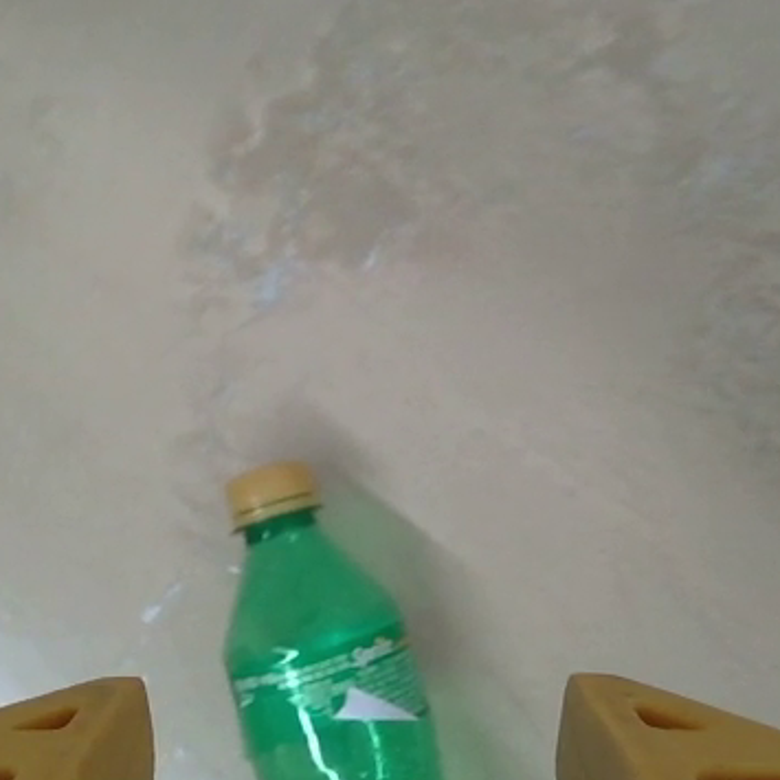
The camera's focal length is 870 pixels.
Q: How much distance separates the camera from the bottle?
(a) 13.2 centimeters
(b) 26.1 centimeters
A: b
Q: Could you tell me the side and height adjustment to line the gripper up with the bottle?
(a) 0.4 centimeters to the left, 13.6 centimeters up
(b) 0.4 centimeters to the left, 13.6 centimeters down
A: b
